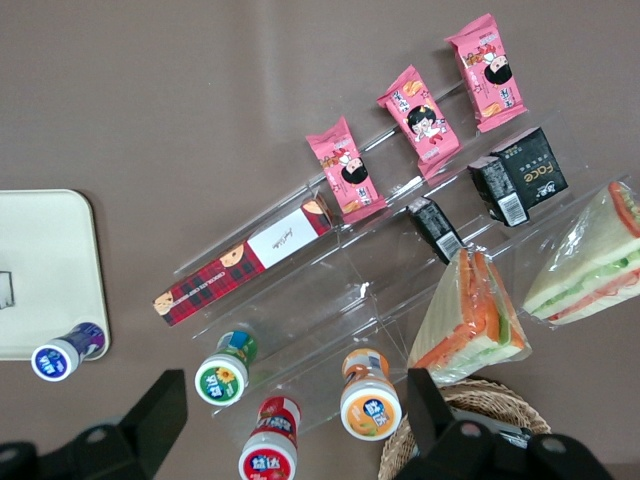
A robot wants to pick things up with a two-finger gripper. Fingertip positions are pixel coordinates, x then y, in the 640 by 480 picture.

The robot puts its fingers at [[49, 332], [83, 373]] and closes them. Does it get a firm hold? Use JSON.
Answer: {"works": true}

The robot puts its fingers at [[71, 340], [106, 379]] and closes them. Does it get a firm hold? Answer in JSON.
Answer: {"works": false, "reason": "finger_hits_object"}

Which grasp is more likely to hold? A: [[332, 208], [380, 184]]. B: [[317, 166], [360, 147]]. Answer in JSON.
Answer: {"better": "B", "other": "blocked"}

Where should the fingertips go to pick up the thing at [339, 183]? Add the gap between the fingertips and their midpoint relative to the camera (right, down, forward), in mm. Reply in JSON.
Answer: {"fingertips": [[306, 153], [373, 168]], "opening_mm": 88, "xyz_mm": [20, -103, 496]}

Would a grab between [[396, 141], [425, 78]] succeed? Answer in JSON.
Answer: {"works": true}

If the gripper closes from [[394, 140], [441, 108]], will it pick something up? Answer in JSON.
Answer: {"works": true}

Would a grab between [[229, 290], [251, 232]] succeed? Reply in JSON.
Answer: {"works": false, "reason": "too_narrow"}

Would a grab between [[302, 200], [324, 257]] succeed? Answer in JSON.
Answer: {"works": false, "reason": "off_balance"}

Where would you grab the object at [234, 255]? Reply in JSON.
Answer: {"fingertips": [[229, 237], [259, 280]]}

